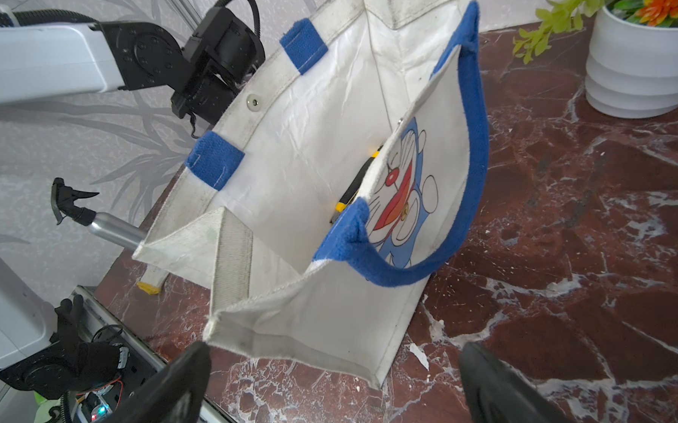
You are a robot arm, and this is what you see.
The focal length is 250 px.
Query: The spot at (411, 241) vs the spot at (353, 5): is the first one nearer the camera? Write 1 for yes and 0 for no.
Result: 0
Query: How far does the camera sit from the spot at (288, 70)? Report lengths in mm. Tell me briefly.
Result: Somewhere near 252 mm.
Query: Need depth of the spot at (559, 294) from the camera. Report lengths in mm. Tell me briefly.
Result: The depth is 267 mm.
Query: Need depth of the spot at (337, 97) from the camera. Report lengths in mm. Tell me briefly.
Result: It's about 295 mm away.
Query: Say which is more distant from the camera: the spot at (43, 206) or the spot at (562, 327). Tell me briefly.
Result: That's the spot at (43, 206).
Query: How far are the spot at (353, 5) and the spot at (43, 206) from each other? Report lengths in mm. Tell me briefly.
Result: Estimated: 764 mm.
